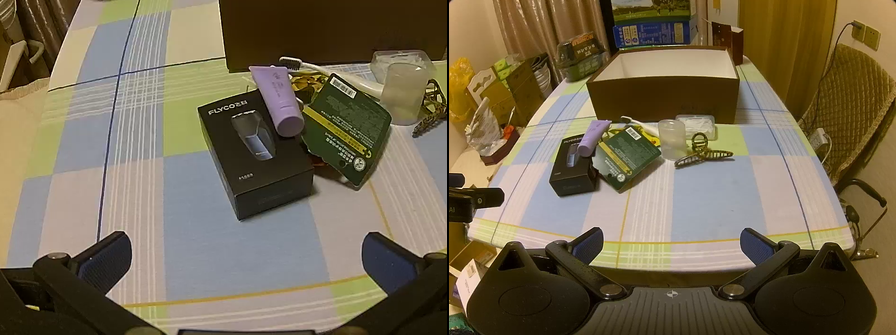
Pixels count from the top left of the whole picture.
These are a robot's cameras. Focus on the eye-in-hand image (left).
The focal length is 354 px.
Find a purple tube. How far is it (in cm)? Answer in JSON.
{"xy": [280, 99], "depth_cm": 34.9}
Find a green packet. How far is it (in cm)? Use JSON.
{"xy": [348, 129], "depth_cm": 36.6}
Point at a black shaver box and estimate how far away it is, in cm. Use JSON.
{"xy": [256, 158], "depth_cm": 33.7}
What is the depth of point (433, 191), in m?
0.349
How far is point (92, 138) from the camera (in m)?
0.432
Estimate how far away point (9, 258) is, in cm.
32.1
